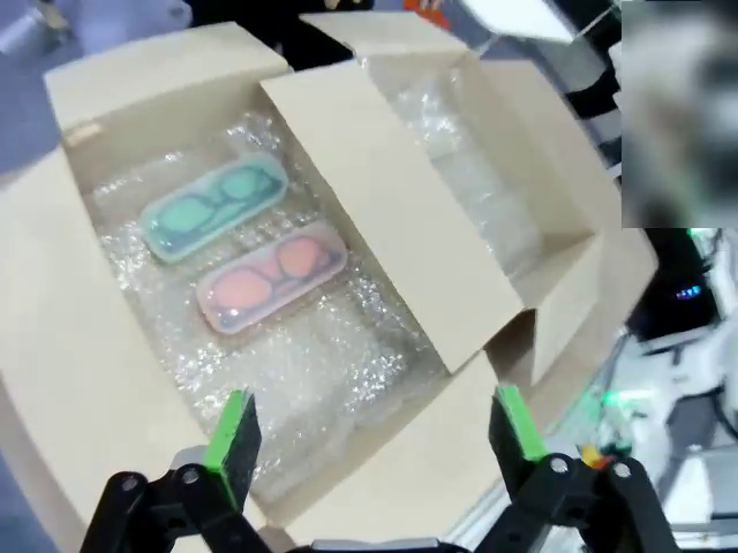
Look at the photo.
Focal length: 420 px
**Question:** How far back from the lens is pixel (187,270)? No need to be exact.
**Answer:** approx. 39 centimetres

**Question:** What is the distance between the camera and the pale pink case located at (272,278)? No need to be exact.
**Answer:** approx. 42 centimetres

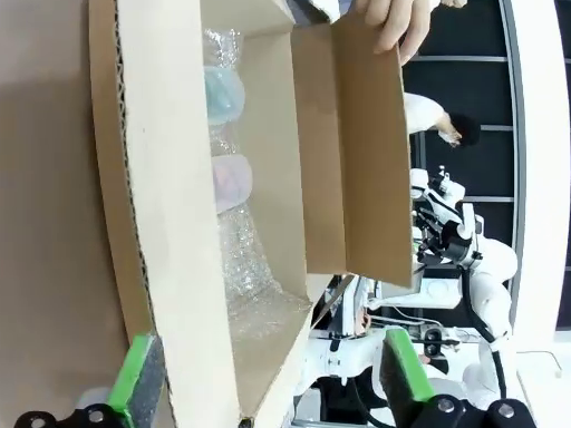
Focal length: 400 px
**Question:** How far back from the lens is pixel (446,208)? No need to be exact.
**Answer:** approx. 225 centimetres

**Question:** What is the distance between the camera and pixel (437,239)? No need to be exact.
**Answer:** approx. 94 centimetres

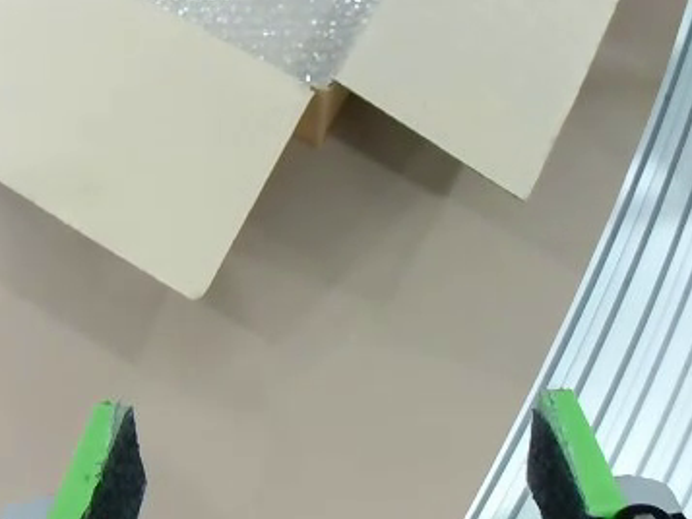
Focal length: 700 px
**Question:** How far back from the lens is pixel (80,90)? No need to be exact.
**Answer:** approx. 36 centimetres

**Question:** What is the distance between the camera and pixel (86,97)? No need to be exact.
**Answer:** approx. 36 centimetres

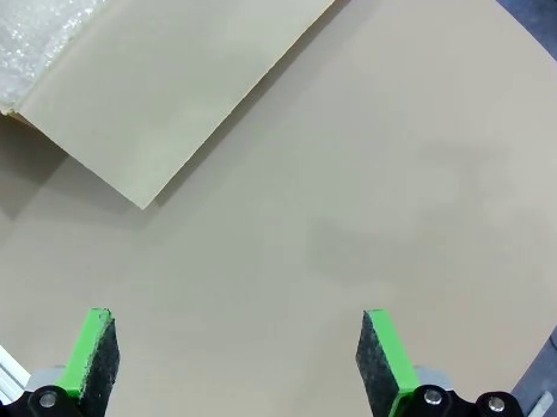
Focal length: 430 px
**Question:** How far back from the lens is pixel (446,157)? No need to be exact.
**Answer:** approx. 38 centimetres

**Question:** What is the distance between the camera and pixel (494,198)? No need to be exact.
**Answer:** approx. 38 centimetres

